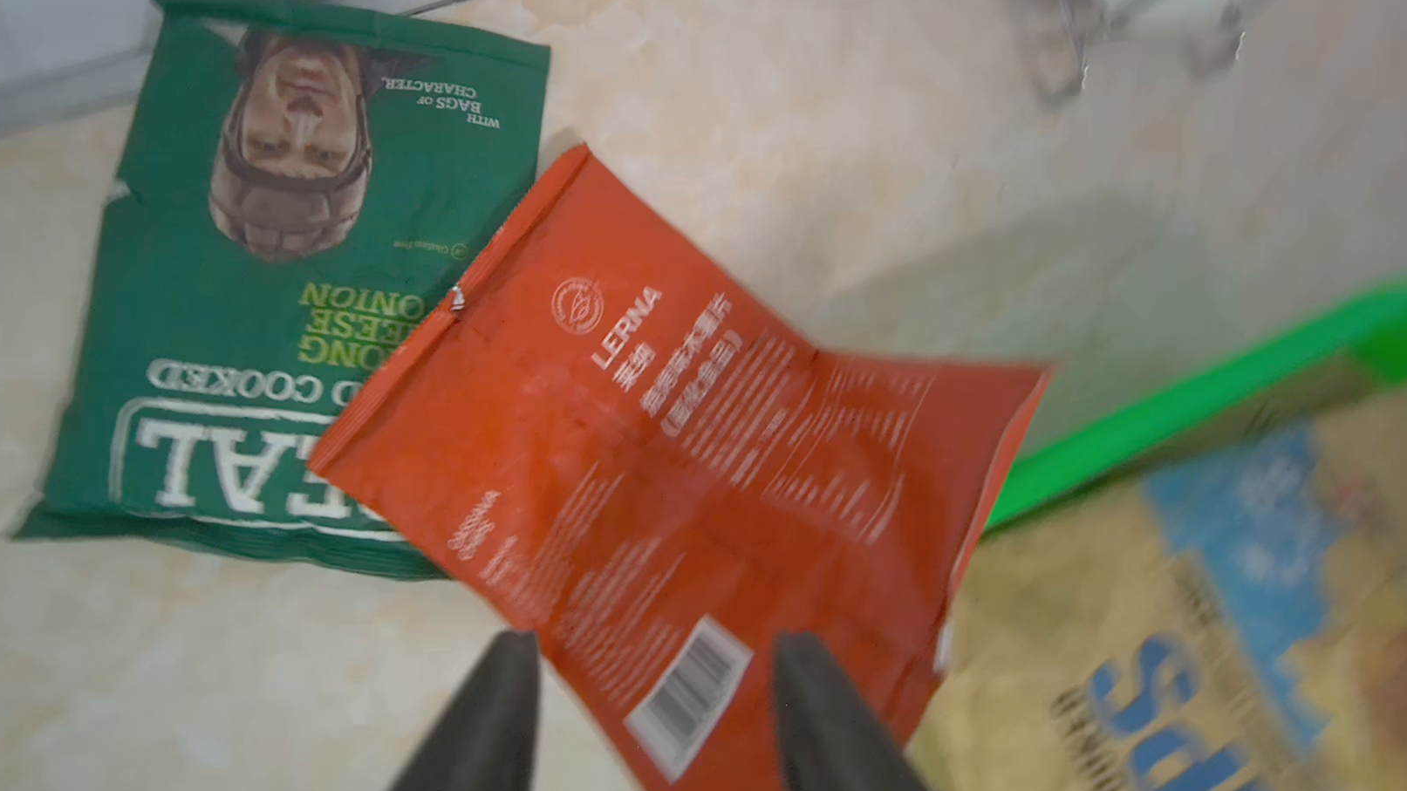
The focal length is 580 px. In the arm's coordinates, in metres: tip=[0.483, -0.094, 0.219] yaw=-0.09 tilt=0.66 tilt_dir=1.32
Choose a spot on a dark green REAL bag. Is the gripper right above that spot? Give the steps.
Dark green REAL bag: at (331, 162)
Where the gripper would land: (586, 499)
Gap right in the picture ≈ -0.128 m
Gap up in the picture ≈ 0.151 m
Picture right, in the arm's axes = (cos(yaw), sin(yaw)) = (cos(-0.09), sin(-0.09)) = (0.996, -0.090)
Picture up, in the arm's axes = (-sin(yaw), cos(yaw)) = (0.090, 0.996)
Move = gap right × picture right + gap up × picture up = -0.128 × (0.996, -0.090) + 0.151 × (0.090, 0.996) = (-0.114, 0.162) m
New position = tip + move = (0.483, -0.094) + (-0.114, 0.162) = (0.369, 0.068) m
Distance to move = √((-0.114)² + 0.162²) = 0.198 m
Lined up (within 0.02 m)? 0.198 ≥ 0.02, so no
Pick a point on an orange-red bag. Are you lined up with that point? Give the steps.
Orange-red bag: at (580, 373)
Where the gripper would land: (586, 499)
Gap right in the picture ≈ -0.004 m
Gap up in the picture ≈ 0.056 m
Picture right, in the arm's axes = (cos(yaw), sin(yaw)) = (cos(-0.09), sin(-0.09)) = (0.996, -0.090)
Picture up, in the arm's axes = (-sin(yaw), cos(yaw)) = (0.090, 0.996)
Move = gap right × picture right + gap up × picture up = -0.004 × (0.996, -0.090) + 0.056 × (0.090, 0.996) = (0.001, 0.056) m
New position = tip + move = (0.483, -0.094) + (0.001, 0.056) = (0.484, -0.038) m
Distance to move = √(0.001² + 0.056²) = 0.056 m
Lined up (within 0.02 m)? 0.056 ≥ 0.02, so no
